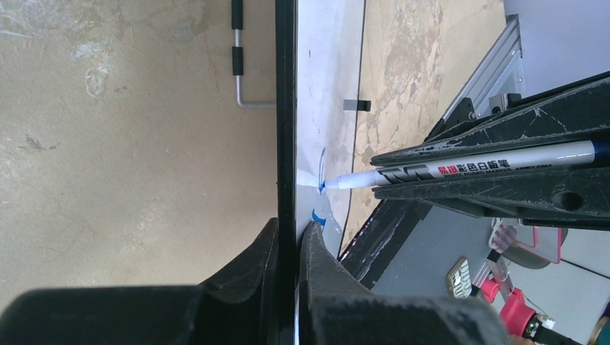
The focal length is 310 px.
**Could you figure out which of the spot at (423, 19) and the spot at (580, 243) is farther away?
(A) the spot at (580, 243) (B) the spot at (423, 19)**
A

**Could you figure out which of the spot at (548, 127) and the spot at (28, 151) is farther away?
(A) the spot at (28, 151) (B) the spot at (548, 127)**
A

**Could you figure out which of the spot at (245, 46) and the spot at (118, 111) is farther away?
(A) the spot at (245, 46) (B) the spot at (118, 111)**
A

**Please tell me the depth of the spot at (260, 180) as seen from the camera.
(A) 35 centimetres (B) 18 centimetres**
A

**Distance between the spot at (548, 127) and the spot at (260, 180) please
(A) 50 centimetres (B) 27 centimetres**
B

